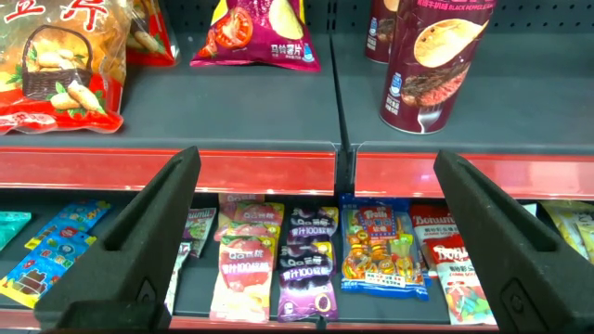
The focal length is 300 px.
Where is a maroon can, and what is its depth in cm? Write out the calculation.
Location: (440, 24)
Opposite edges: (391, 55), (467, 69)
Size in the image = sqrt((467 - 391)^2 + (69 - 55)^2) = 77 px
Physical size ≈ 6.3 cm
Depth = focal length * physical size / size in the image = 300 * 6.3 / 77 = 24.5 cm
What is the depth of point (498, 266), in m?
0.084
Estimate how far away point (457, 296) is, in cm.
56.5
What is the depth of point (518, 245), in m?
0.077
